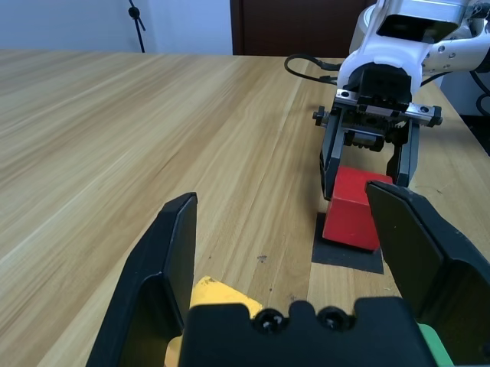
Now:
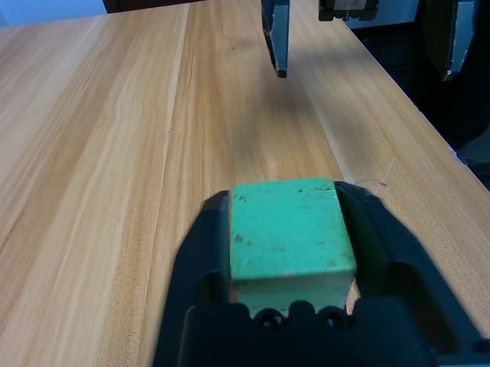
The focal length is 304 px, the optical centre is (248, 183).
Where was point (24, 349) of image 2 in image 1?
hidden
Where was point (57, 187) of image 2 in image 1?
[200, 144]
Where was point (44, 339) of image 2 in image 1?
hidden
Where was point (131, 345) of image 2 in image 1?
[237, 228]
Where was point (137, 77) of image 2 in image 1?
[262, 96]
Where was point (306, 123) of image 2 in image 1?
[386, 145]
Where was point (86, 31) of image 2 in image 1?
[230, 64]
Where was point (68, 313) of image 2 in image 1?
[200, 205]
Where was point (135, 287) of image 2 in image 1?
[243, 203]
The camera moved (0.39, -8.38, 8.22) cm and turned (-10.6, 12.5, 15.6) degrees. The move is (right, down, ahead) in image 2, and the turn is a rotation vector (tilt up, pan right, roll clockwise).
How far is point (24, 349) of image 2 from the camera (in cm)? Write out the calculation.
In image 1: hidden, so can't triangulate
Depth ≈ 15.6 cm
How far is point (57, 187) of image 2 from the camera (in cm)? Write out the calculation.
In image 1: (200, 144)
Lens distortion: small
With the camera's turn undone = (200, 144) rotated by (10.6, -12.5, -15.6) degrees = (108, 106)
Parallax in y = 106 - 187 = -81 px
Pixels from centre = 106 - 183 = -77 px
Depth = (focal length · move down - pixels from centre · move ahead) / parallax = (304 · (-8.38) - (-77) · 8.22) / (-81) = (-2547.52 - (-632.94)) / (-81) = -1914.58 / (-81) = 23.6 cm
